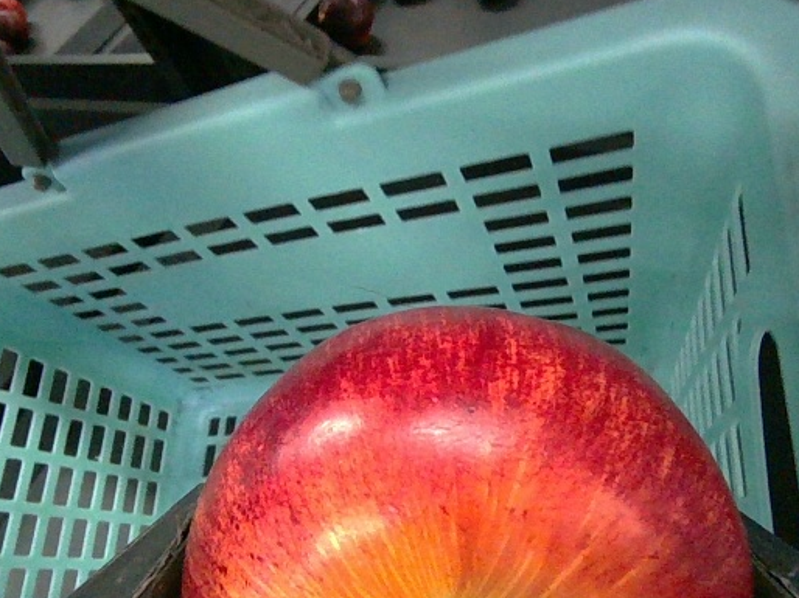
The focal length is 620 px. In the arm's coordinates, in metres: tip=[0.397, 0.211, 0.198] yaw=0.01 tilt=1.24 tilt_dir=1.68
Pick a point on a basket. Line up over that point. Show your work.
Basket: pixel (641, 176)
Going straight down, the gripper lands at: (450, 509)
Gap right in the image ≈ 0.062 m
Gap up in the image ≈ 0.135 m
Image right, in the arm's axes = (cos(yaw), sin(yaw)) = (cos(0.01), sin(0.01)) = (1.000, 0.010)
Image up, in the arm's axes = (-sin(yaw), cos(yaw)) = (-0.010, 1.000)
Move = gap right × image right + gap up × image up = 0.062 × (1.000, 0.010) + 0.135 × (-0.010, 1.000) = (0.061, 0.136) m
Goal = tip + move = (0.397, 0.211) + (0.061, 0.136) = (0.458, 0.347) m
Distance to move = √(0.061² + 0.136²) = 0.149 m
Lined up before moving (within 0.02 m)? 0.149 ≥ 0.02, so no
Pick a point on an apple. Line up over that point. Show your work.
Apple: pixel (465, 530)
Going straight down, the gripper lands at: (450, 509)
Gap right in the image ≈ 0.008 m
Gap up in the image ≈ -0.020 m
Image right, in the arm's axes = (cos(yaw), sin(yaw)) = (cos(0.01), sin(0.01)) = (1.000, 0.010)
Image up, in the arm's axes = (-sin(yaw), cos(yaw)) = (-0.010, 1.000)
Move = gap right × image right + gap up × image up = 0.008 × (1.000, 0.010) + (-0.020) × (-0.010, 1.000) = (0.008, -0.020) m
Goal = tip + move = (0.397, 0.211) + (0.008, -0.020) = (0.405, 0.191) m
Distance to move = √(0.008² + (-0.020)²) = 0.022 m
Lined up before moving (within 0.02 m)? 0.022 ≥ 0.02, so no
